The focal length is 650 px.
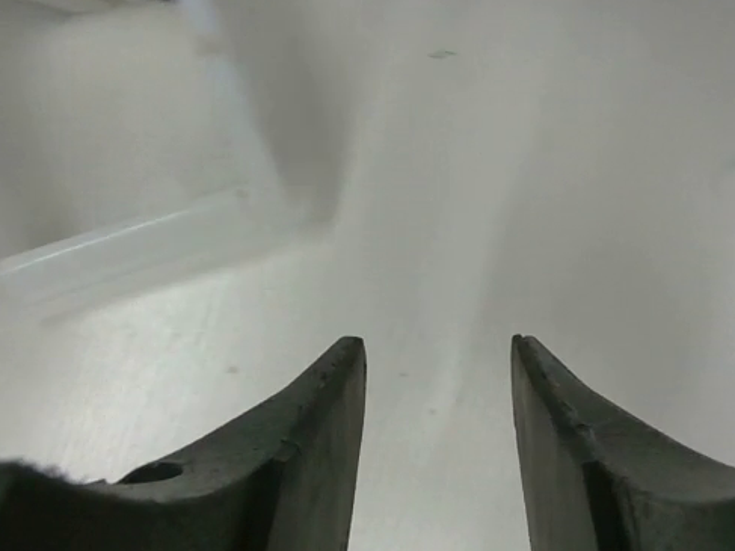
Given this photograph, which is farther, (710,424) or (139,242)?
(710,424)

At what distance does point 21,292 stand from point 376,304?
129 mm

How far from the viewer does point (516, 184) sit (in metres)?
0.27

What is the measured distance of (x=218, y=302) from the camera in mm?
278

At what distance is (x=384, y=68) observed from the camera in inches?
10.87

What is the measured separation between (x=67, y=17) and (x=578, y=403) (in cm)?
26.8

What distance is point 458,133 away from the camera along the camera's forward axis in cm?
27.5

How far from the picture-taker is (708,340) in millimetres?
272

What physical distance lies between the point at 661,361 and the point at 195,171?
0.21 metres

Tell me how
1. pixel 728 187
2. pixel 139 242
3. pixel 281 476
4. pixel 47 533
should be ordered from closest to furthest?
pixel 47 533, pixel 281 476, pixel 139 242, pixel 728 187

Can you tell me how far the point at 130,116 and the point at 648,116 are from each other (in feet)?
0.72

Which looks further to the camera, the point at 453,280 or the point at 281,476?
the point at 453,280

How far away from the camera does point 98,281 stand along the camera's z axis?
0.24 m

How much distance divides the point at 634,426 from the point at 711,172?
8.82 inches

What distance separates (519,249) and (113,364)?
0.17m

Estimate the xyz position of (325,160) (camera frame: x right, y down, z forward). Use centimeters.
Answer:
(-1.7, -4.8, 27.7)

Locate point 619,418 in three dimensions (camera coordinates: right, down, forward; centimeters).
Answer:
(3.7, 2.1, 9.3)

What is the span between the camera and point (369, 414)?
0.28 metres

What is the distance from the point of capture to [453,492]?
0.904ft

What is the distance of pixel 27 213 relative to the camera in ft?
0.92

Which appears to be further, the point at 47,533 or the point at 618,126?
the point at 618,126

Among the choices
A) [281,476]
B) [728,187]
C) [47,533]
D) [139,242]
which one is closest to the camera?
[47,533]

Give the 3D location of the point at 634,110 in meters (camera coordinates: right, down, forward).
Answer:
(0.117, -0.072, 0.273)
